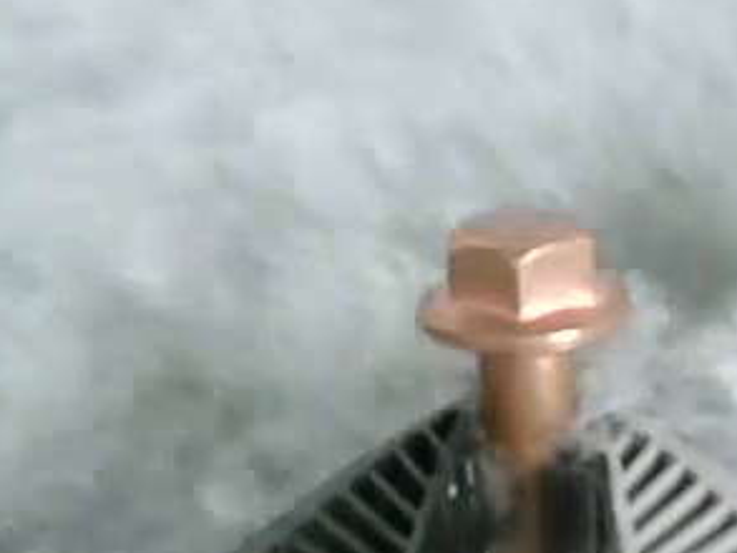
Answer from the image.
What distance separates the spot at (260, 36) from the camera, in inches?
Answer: Roughly 9.2 inches.
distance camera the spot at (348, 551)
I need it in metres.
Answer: Roughly 0.109 metres.
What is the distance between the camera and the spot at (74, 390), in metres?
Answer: Roughly 0.209 metres.
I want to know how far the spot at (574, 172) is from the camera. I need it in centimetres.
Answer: Roughly 21.2 centimetres.
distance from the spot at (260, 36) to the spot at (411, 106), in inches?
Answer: Roughly 1.4 inches.
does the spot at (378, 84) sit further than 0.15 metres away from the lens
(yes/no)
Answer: Yes.
